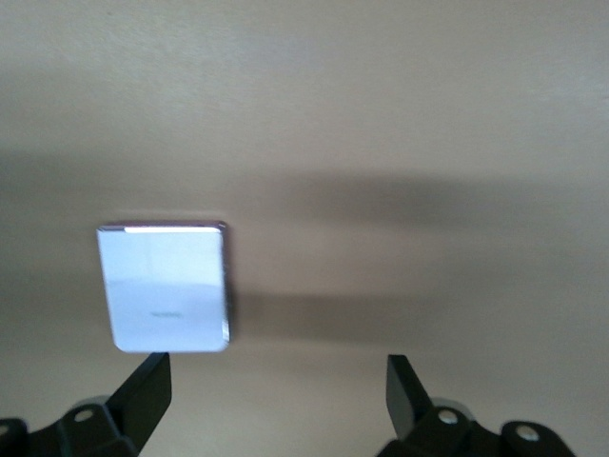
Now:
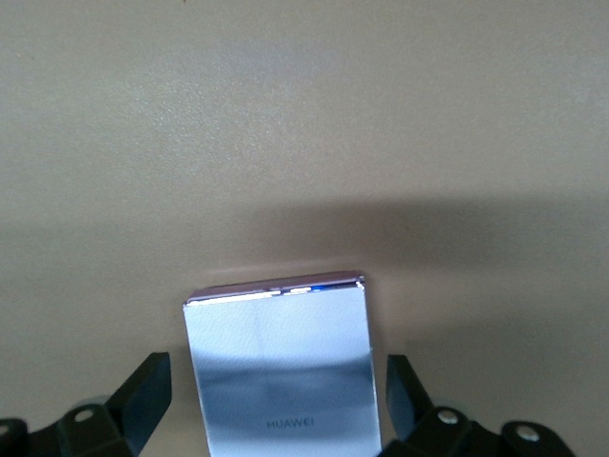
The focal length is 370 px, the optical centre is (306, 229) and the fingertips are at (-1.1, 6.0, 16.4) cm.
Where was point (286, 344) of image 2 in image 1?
[167, 264]
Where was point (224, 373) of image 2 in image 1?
[124, 278]
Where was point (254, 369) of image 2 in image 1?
[144, 278]
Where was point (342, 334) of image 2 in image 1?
[203, 261]
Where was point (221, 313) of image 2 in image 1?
[125, 239]
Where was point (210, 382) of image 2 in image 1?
[114, 283]
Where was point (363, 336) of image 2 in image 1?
[218, 264]
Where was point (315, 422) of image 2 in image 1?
[183, 315]
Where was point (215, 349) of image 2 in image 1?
[119, 262]
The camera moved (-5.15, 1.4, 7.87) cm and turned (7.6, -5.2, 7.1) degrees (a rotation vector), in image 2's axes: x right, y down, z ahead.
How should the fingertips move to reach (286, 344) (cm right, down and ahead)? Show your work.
Same point in image 1: (167, 264)
Lens distortion: small
Corrected for the turn = (167, 264) rotated by (-7.6, 5.2, -7.1) degrees = (210, 328)
Parallax in x = 210 - 286 = -76 px
Pixels from centre = 210 - 306 = -96 px
Depth = (focal length · move right - pixels from centre · move ahead) / parallax = (370 · (-5.15) - (-96) · 7.87) / (-76) = (-1905.5 - (-755.52)) / (-76) = -1149.98 / (-76) = 15.1 cm
Right of the camera = (x - centre x) · depth / focal length = (286 - 306) · 15.1 / 370 = -0.8 cm
Down from the camera = (y - centre y) · depth / focal length = (344 - 229) · 15.1 / 370 = 4.7 cm
From the fingertips = (right, down, depth) - fingertips = (-0.8, 4.7, 15.1) - (-1.1, 6.0, 16.4) = (0.3, -1.3, -1.3) cm
Would closing now pinch that exact spot? maybe
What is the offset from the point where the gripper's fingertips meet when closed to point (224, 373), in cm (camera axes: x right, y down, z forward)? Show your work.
Same point in image 1: (124, 278)
Lens distortion: small
Corrected for the turn = (124, 278) rotated by (-7.6, 5.2, -7.1) degrees = (170, 346)
Parallax in x = 170 - 224 = -54 px
Pixels from centre = 170 - 306 = -136 px
Depth = (focal length · move right - pixels from centre · move ahead) / parallax = (370 · (-5.15) - (-136) · 7.87) / (-54) = (-1905.5 - (-1070.32)) / (-54) = -835.18 / (-54) = 15.5 cm
Right of the camera = (x - centre x) · depth / focal length = (224 - 306) · 15.5 / 370 = -3.4 cm
Down from the camera = (y - centre y) · depth / focal length = (373 - 229) · 15.5 / 370 = 6.0 cm
From the fingertips = (right, down, depth) - fingertips = (-3.4, 6.0, 15.5) - (-1.1, 6.0, 16.4) = (-2.3, 0.0, -0.9) cm
Would closing now pinch that exact spot? maybe
